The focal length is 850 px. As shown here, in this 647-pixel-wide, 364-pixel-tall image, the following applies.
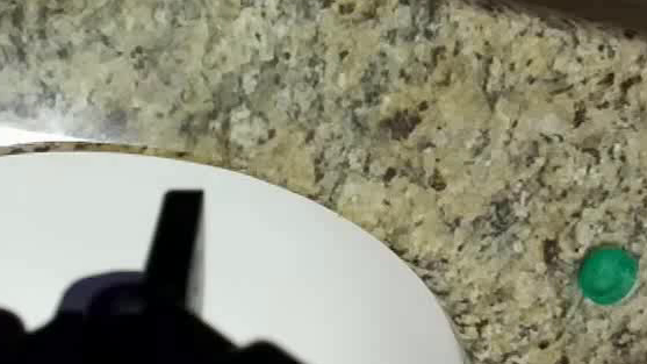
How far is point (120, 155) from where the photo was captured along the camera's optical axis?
0.359m

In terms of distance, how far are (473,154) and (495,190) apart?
2.3 cm

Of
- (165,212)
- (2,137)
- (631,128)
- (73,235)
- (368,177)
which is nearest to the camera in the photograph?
(165,212)

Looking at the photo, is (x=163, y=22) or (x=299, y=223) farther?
(x=299, y=223)

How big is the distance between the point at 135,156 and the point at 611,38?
0.744 feet

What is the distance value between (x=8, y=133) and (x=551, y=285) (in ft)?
0.901

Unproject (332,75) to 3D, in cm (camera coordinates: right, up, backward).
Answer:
(0.4, 4.7, -37.3)

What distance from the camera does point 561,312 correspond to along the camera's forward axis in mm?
453

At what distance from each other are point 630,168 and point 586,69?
61 millimetres

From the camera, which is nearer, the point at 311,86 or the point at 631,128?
the point at 311,86

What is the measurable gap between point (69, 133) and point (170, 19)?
0.064m

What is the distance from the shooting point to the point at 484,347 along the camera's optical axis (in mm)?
450

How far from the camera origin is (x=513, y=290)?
441 mm

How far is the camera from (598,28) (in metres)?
0.403

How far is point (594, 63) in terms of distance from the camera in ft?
1.326

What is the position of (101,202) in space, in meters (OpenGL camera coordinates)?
(-0.096, -0.009, -0.367)

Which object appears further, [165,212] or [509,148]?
[509,148]

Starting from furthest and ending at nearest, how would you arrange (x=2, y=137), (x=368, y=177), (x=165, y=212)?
(x=368, y=177)
(x=2, y=137)
(x=165, y=212)

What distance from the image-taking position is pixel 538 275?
17.34 inches

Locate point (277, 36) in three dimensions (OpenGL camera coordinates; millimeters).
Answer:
(-20, 62, -360)

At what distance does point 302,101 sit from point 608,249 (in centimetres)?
18.2

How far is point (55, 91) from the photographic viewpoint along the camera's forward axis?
0.342 m

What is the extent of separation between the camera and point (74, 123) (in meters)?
0.349
